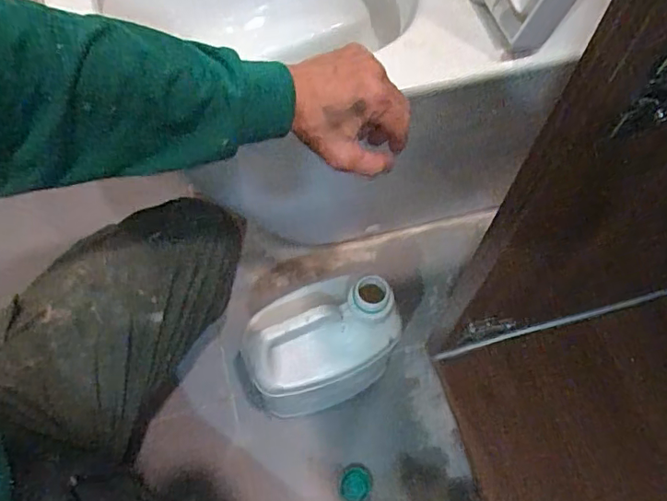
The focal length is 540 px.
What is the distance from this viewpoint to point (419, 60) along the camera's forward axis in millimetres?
525

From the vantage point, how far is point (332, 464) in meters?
0.739

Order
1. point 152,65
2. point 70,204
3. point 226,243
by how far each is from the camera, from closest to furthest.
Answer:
point 152,65, point 226,243, point 70,204

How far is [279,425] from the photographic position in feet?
2.496

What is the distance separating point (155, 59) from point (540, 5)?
325mm

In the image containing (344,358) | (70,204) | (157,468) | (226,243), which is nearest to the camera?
(344,358)

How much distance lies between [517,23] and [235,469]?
63.0 cm

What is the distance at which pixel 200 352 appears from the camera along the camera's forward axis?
81.4 cm

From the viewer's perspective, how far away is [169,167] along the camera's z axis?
1.449 ft

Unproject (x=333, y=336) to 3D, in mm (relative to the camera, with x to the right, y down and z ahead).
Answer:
(1, 94, 592)

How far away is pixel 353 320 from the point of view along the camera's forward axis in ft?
1.933

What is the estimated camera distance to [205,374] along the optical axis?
796mm

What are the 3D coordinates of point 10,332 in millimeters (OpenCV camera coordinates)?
(-309, 79, 520)

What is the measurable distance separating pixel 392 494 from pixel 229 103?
551 mm

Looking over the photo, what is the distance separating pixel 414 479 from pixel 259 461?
0.687 feet

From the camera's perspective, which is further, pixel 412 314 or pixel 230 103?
pixel 412 314

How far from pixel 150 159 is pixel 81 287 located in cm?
20.8

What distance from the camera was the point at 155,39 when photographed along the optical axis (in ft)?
1.254

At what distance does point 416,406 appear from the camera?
0.768m

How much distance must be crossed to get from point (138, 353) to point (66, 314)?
3.15 inches

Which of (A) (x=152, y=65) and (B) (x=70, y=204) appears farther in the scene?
(B) (x=70, y=204)

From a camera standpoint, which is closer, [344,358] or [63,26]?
[63,26]

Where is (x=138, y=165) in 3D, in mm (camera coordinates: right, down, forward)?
(-154, -68, 431)
